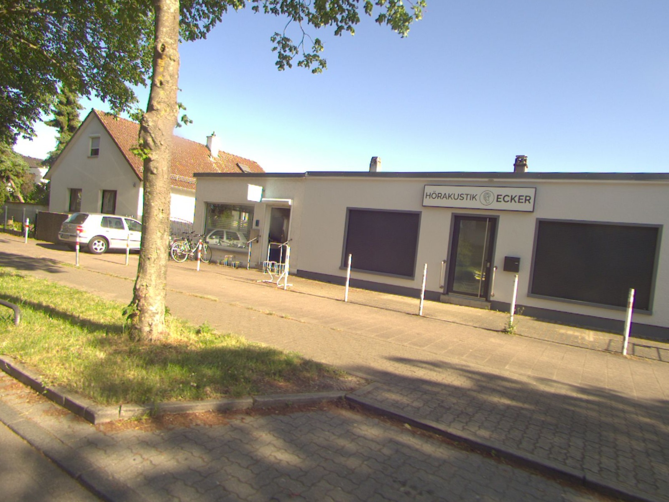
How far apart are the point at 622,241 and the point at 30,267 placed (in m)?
14.3

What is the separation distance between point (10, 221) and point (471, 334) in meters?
27.6

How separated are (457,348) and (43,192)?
3300cm

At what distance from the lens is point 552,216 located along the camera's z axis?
32.9 ft

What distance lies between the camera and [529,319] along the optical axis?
9.89 metres

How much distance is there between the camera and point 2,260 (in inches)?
459

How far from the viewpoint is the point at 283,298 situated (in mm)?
9577

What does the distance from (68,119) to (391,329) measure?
1169 inches

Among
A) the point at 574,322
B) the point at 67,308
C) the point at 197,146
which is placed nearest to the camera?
the point at 67,308

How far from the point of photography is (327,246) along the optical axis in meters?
13.7

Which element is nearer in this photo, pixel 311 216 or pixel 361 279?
pixel 361 279

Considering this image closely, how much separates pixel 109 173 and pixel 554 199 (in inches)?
789

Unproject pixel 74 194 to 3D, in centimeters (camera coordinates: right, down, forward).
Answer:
(-1437, -297, 2375)

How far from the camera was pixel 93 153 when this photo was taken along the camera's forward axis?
73.6 feet

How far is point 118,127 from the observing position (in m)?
22.0

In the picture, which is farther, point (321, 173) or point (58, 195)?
point (58, 195)

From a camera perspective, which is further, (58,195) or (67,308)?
(58,195)

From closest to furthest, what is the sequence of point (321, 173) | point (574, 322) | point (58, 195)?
1. point (574, 322)
2. point (321, 173)
3. point (58, 195)

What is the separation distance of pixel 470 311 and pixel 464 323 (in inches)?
70.4

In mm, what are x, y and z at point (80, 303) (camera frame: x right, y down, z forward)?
(-4053, 814, 6801)

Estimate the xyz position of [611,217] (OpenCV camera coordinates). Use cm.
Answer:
(646, -75, 931)

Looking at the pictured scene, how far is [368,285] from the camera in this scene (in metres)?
12.8

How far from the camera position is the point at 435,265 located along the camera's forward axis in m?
11.6
